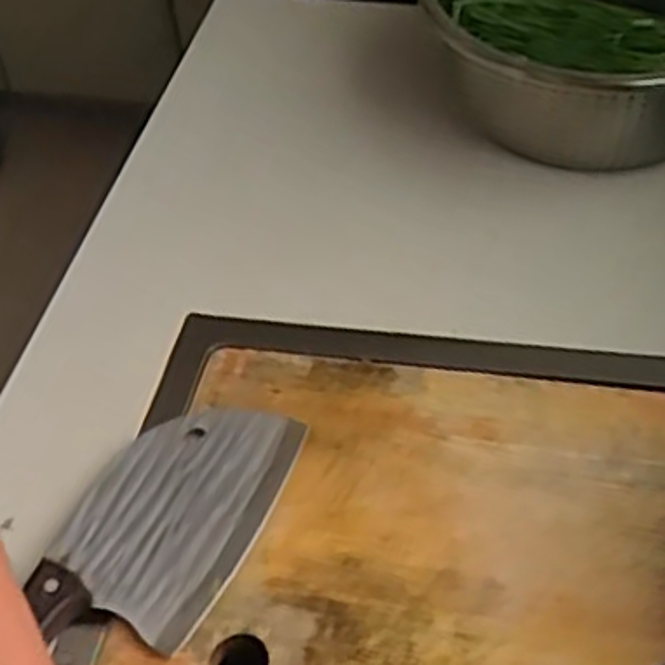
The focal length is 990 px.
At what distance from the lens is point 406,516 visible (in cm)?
55.7

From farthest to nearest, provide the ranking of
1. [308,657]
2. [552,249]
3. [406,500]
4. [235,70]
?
1. [235,70]
2. [552,249]
3. [406,500]
4. [308,657]

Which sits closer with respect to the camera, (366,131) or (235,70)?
(366,131)

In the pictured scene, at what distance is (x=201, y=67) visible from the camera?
3.749 feet

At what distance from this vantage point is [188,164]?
3.988ft

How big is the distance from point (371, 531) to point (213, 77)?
73.2cm

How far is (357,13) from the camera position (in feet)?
3.067

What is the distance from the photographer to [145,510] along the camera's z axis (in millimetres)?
563

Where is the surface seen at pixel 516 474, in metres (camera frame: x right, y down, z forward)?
(0.107, 0.083, 0.575)

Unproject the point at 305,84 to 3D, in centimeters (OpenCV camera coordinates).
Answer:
(-2.8, -26.2, 104.7)

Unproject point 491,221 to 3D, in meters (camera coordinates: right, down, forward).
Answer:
(0.149, -0.104, 0.918)

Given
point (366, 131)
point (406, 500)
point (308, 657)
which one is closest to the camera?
point (308, 657)

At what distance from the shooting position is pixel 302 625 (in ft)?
1.702

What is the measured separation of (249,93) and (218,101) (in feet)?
0.178

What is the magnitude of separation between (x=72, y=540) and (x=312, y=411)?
154mm

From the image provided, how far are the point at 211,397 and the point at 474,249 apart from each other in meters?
0.404

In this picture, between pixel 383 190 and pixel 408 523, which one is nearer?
pixel 408 523

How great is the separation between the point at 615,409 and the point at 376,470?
0.495ft

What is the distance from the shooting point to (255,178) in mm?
1158

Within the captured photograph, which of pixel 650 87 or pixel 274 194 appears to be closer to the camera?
pixel 650 87

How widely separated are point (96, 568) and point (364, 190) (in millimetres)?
586

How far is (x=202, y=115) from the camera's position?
1.182 metres

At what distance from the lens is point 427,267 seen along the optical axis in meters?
1.009
